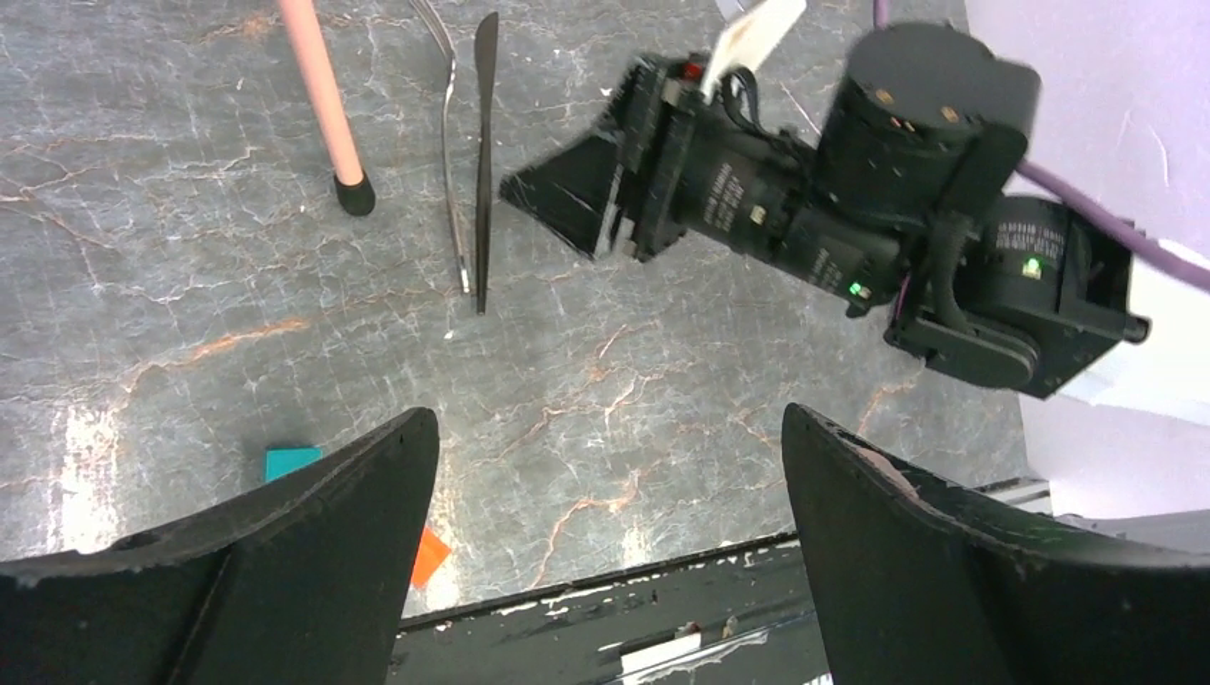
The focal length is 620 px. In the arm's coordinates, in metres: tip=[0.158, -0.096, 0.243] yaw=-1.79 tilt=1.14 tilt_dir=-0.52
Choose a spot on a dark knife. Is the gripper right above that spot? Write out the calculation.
Dark knife: pixel (481, 256)
Spot straight below the gripper: (383, 440)
Error right in the picture: about 0.052 m
Error up in the picture: about 0.115 m
Picture right, in the arm's axes = (cos(yaw), sin(yaw)) = (cos(-1.79), sin(-1.79)) = (-0.217, -0.976)
Picture up, in the arm's axes = (-sin(yaw), cos(yaw)) = (0.976, -0.217)
Move = error right * picture right + error up * picture up = 0.052 * (-0.217, -0.976) + 0.115 * (0.976, -0.217) = (0.101, -0.076) m
Goal = tip + move = (0.158, -0.096) + (0.101, -0.076) = (0.259, -0.172) m
Length of the move = sqrt(0.101^2 + (-0.076)^2) = 0.126 m
Lined up (within 0.02 m)? 0.126 >= 0.02, so no
